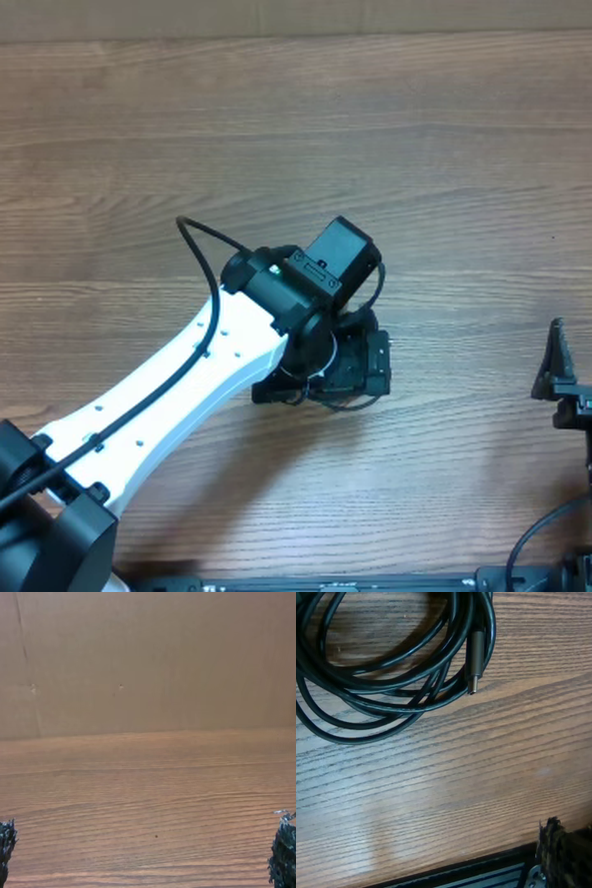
Lining up with the slim dark plug at (475, 665) — what's the left/right and up/down move for the gripper?
Right: 2.8 cm, up: 4.9 cm.
What's the remaining forward stroke to the slim dark plug at (475, 665)?
Around 5.5 cm.
